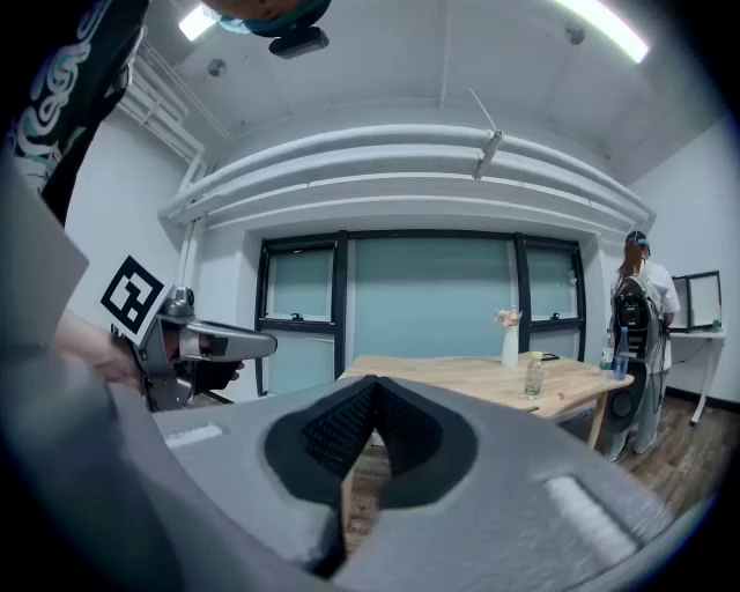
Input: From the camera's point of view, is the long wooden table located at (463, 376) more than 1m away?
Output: no
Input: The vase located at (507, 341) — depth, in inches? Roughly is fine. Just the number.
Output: 34
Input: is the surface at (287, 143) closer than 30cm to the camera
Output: no
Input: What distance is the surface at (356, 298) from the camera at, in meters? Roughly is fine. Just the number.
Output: 1.64
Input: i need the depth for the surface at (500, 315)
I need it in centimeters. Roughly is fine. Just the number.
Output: 90
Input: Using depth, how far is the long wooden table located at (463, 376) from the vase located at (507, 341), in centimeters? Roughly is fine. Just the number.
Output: 38
